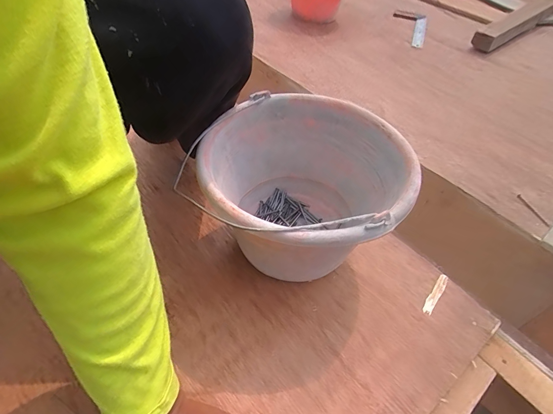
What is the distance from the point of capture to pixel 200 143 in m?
0.365

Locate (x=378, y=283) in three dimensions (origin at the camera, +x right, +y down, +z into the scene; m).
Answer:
(0.139, 0.105, 0.458)

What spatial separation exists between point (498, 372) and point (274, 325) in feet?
0.896

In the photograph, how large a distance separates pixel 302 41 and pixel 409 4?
622mm

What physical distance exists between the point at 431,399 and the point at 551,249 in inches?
14.34

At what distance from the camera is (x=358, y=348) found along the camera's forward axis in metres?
0.396

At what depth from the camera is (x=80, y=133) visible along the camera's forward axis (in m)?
0.182

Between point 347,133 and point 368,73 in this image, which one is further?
point 368,73

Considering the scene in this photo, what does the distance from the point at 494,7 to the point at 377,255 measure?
1496 millimetres

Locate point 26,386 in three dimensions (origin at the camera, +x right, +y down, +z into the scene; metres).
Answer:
(-0.260, 0.187, 0.348)

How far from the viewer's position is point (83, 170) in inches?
7.55

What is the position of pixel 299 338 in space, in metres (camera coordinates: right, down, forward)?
(0.027, 0.157, 0.400)

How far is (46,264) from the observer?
210 millimetres

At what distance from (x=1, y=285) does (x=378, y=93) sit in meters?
0.842

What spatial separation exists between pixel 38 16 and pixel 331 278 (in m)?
0.402

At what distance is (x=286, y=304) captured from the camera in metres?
0.429

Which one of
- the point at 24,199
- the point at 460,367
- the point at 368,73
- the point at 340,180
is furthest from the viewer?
the point at 368,73

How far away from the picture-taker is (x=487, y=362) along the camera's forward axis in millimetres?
408

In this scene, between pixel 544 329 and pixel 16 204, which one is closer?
pixel 16 204

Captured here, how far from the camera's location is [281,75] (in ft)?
2.884

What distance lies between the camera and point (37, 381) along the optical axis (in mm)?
352

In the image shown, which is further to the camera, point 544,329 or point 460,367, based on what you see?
point 544,329

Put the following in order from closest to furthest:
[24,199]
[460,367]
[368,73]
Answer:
[24,199] → [460,367] → [368,73]
